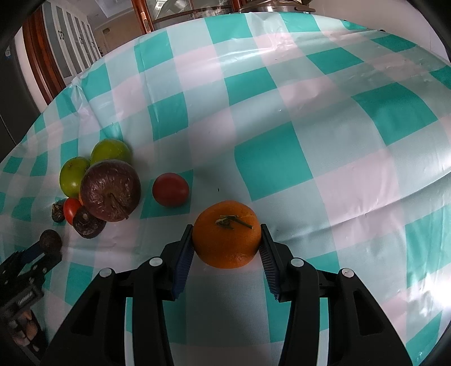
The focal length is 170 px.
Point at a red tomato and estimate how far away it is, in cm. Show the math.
Position in the image: (169, 188)
Opposite edges: (170, 172), (170, 207)
Span in pixels = 207 - 172 = 35 px
Physical span ≈ 3.1 cm
Depth = focal length * physical span / span in pixels = 170 * 3.1 / 35 = 15.1 cm
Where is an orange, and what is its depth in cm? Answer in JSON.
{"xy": [223, 247], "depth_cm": 9.4}
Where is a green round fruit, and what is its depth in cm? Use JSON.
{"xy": [107, 149], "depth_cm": 17.7}
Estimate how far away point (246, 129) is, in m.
0.161
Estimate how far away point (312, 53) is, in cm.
15.2
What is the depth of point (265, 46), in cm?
17.2
